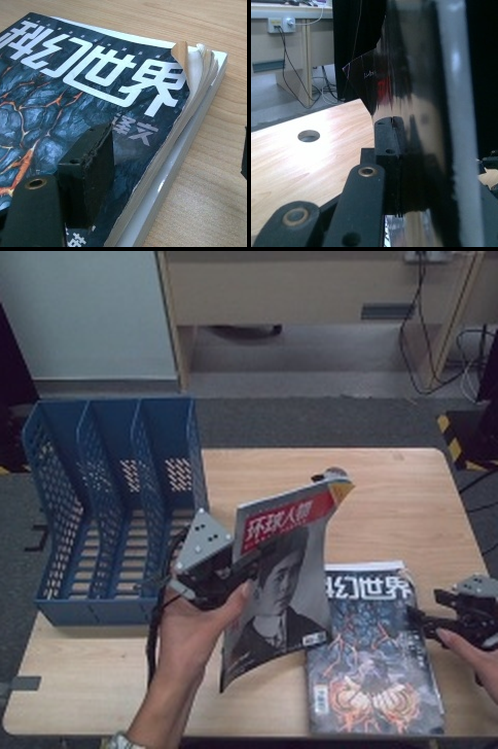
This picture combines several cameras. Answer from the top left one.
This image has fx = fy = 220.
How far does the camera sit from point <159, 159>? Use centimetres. It's roughly 11.1 centimetres from the lens.
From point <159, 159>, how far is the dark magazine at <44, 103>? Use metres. The distance is about 0.090 metres.
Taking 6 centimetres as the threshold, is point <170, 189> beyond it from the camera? Yes.
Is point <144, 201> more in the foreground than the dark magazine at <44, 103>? Yes.
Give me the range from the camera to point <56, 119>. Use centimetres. Looks like 14.8 centimetres.
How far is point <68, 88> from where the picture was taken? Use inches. Somewhere near 6.4 inches.
